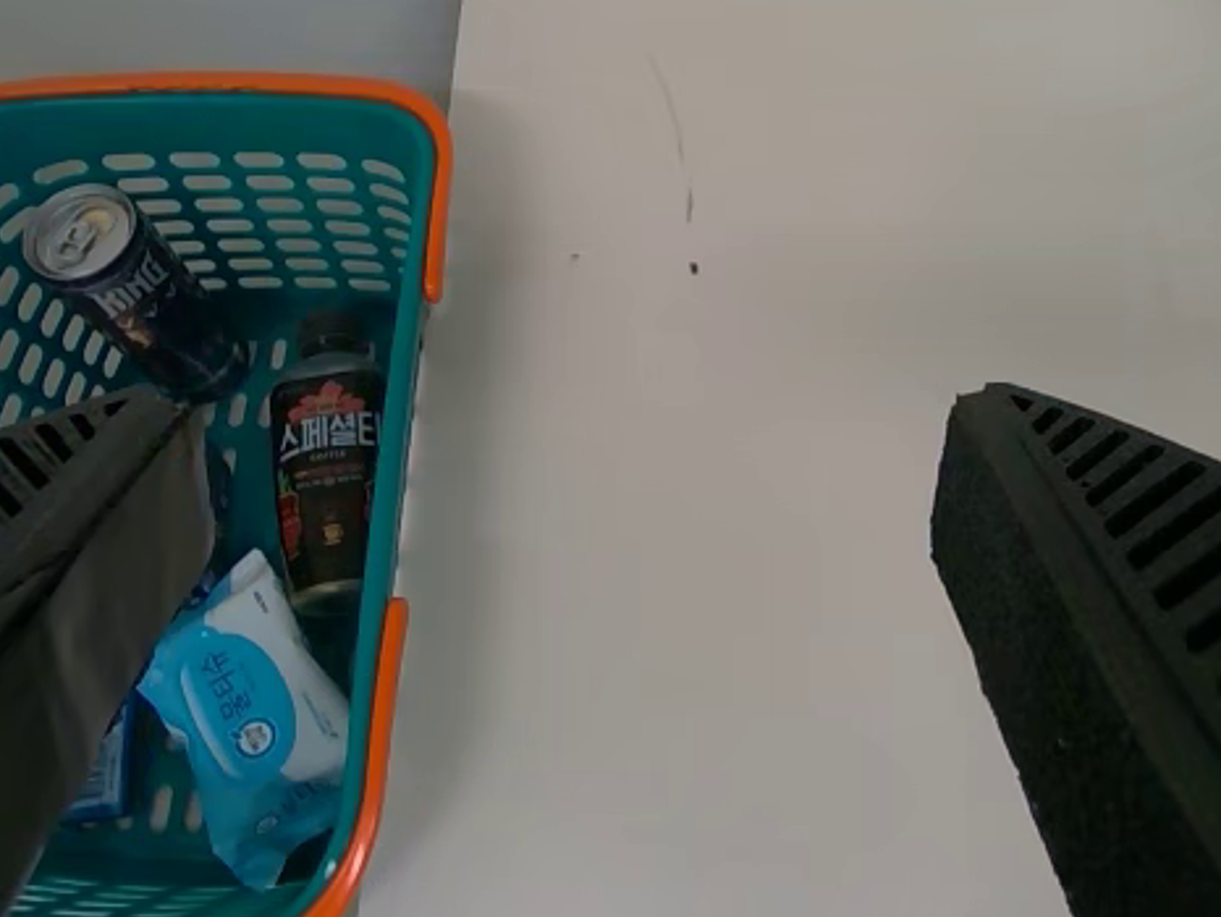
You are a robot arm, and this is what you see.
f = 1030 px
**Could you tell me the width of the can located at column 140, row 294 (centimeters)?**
5.0 cm wide.

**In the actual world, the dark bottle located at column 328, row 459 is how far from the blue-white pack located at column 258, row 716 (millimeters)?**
It comes to 126 mm.

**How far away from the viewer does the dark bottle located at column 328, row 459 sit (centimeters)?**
Roughly 52.6 cm.

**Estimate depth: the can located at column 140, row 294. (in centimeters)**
Looks like 50.6 cm.

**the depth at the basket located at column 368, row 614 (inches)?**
The camera is 14.2 in from the basket located at column 368, row 614.

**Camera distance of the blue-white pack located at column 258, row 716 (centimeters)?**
Around 48.2 cm.

